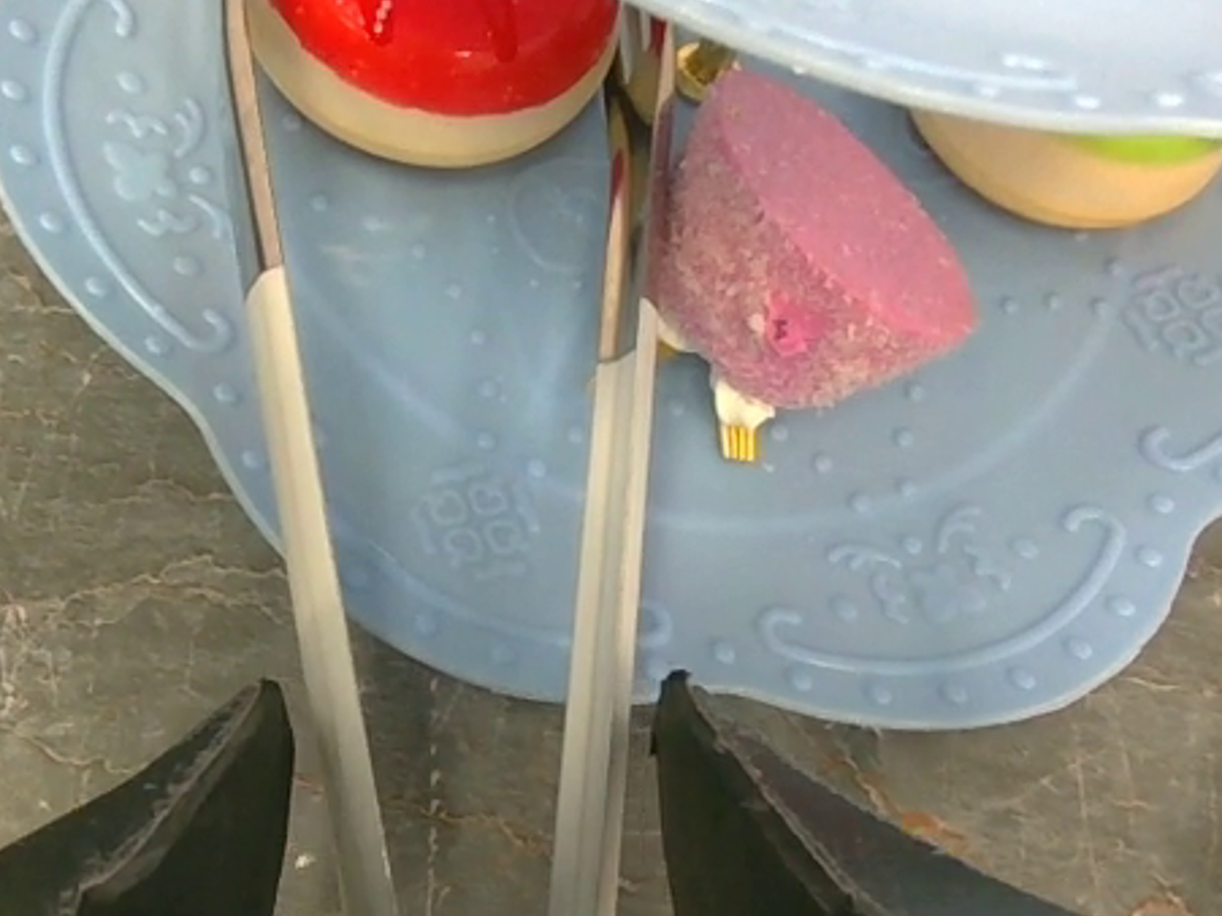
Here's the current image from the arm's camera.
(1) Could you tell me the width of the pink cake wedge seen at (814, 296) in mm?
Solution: 45 millimetres
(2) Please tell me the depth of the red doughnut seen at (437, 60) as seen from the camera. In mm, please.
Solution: 188 millimetres
